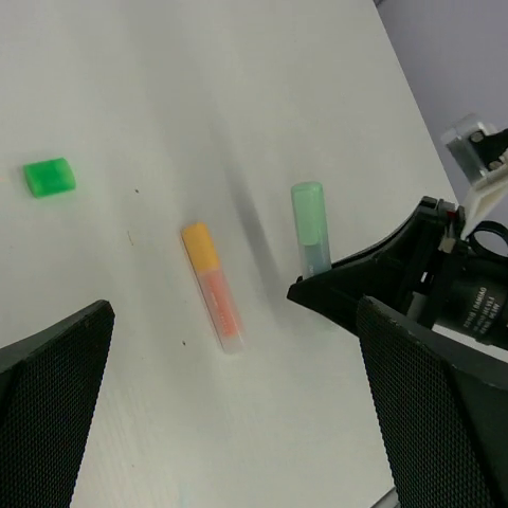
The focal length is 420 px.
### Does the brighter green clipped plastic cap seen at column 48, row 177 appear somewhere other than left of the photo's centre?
no

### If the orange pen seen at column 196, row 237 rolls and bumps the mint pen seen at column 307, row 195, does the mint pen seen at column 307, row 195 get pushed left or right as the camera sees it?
right

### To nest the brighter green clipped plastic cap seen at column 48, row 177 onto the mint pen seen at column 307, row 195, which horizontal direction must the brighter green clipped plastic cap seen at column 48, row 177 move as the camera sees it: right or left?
right

